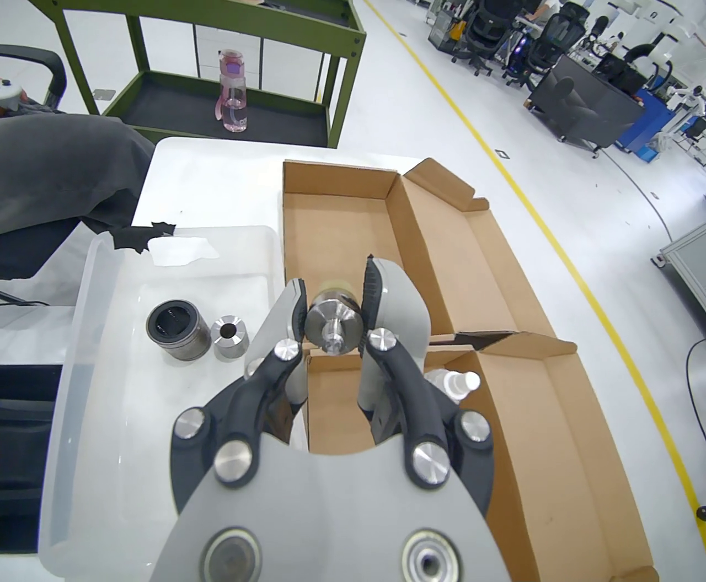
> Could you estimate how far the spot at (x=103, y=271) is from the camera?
28.5 centimeters.
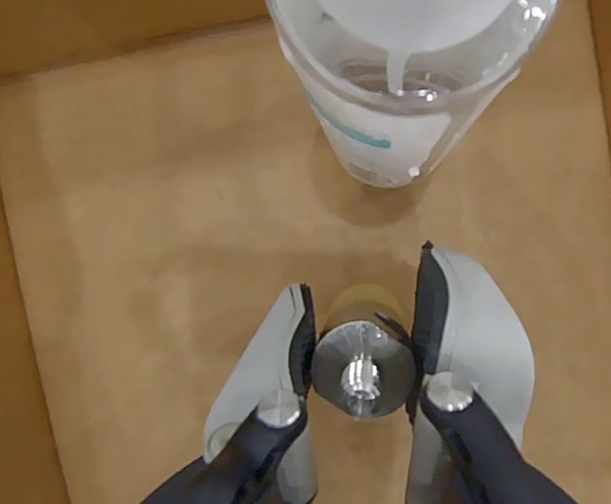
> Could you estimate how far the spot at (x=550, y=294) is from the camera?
14.5 centimeters.
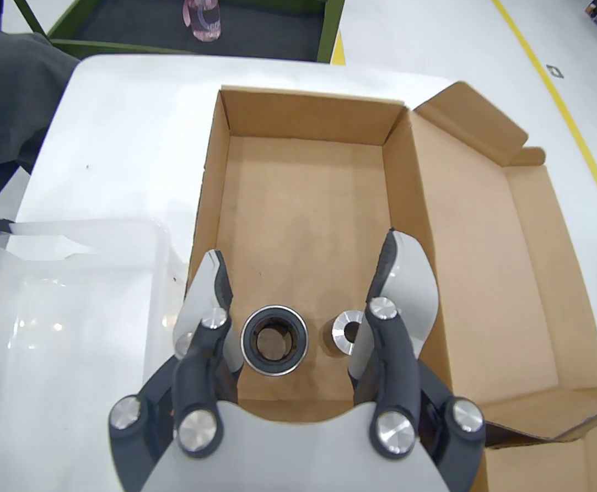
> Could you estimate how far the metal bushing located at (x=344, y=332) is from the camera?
22.9 centimeters.
